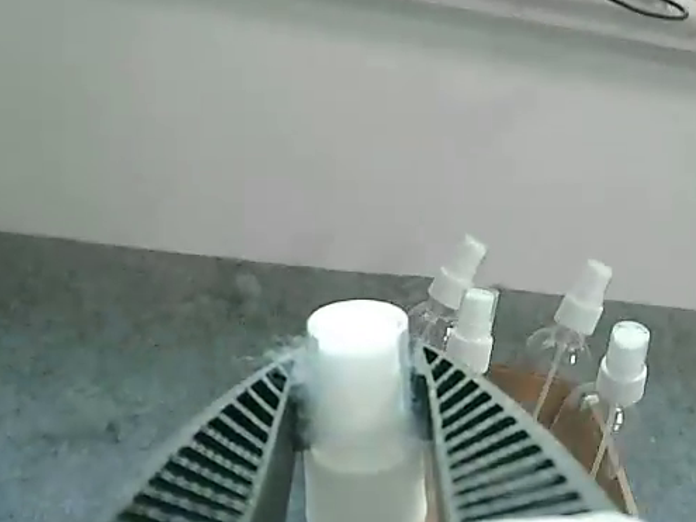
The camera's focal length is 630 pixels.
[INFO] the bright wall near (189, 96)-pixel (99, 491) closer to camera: pixel (99, 491)
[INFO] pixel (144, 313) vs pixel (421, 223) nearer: pixel (144, 313)
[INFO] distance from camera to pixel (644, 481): 0.409 m
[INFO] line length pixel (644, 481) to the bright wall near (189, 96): 0.407 m
